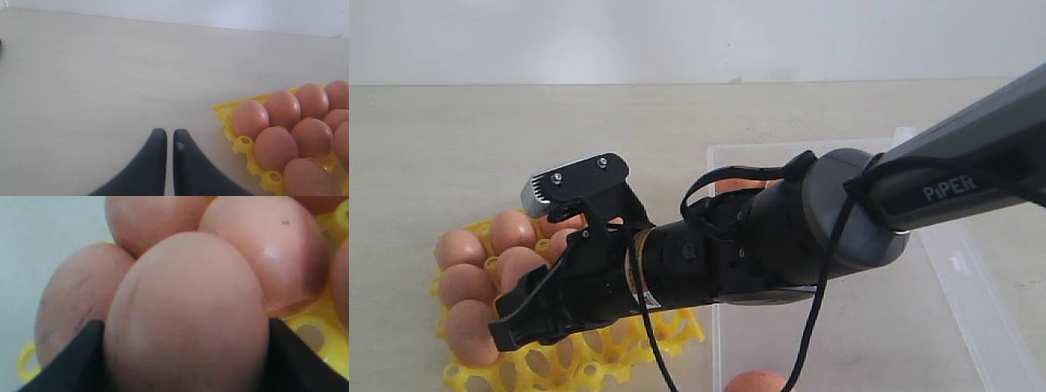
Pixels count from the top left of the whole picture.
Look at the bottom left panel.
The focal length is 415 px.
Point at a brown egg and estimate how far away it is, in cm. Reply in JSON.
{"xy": [186, 344], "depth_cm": 9.2}
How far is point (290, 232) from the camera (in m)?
0.131
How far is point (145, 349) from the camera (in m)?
0.093
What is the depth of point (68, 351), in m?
0.096
